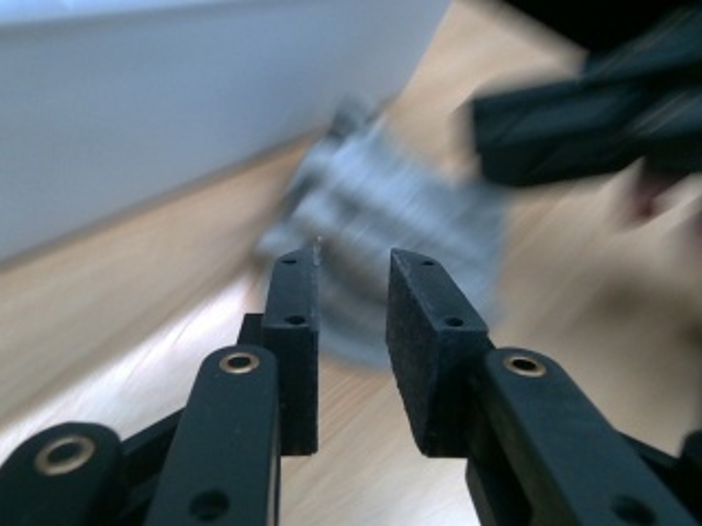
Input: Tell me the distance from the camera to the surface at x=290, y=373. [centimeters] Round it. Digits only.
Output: 6
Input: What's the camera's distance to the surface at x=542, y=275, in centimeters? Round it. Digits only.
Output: 22
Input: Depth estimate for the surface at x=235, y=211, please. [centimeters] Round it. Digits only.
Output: 18
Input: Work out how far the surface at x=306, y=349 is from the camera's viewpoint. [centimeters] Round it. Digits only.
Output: 6
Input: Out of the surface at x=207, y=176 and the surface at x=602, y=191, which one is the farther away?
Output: surface at x=602, y=191
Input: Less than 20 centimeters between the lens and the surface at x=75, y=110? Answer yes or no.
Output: Yes
